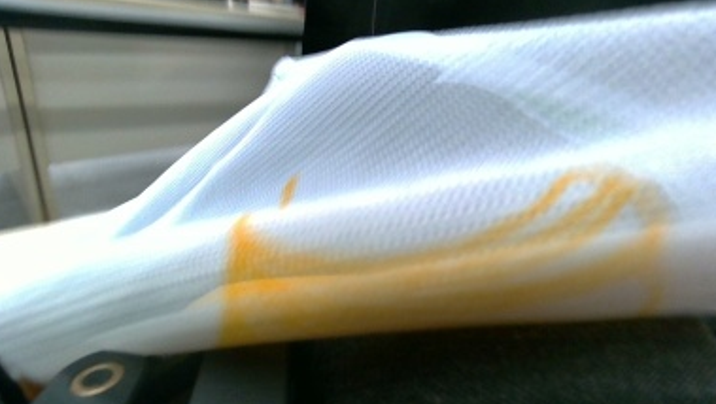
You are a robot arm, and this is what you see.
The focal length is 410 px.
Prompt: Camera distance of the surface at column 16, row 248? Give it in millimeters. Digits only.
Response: 323

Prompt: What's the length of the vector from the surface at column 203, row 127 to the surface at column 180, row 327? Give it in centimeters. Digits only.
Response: 150.1

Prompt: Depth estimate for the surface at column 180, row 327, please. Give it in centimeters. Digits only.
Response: 7.6

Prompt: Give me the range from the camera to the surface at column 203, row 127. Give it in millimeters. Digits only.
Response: 1452

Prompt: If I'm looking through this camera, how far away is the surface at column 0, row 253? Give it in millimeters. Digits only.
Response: 315

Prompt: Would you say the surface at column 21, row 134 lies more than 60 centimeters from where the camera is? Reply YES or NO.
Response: YES

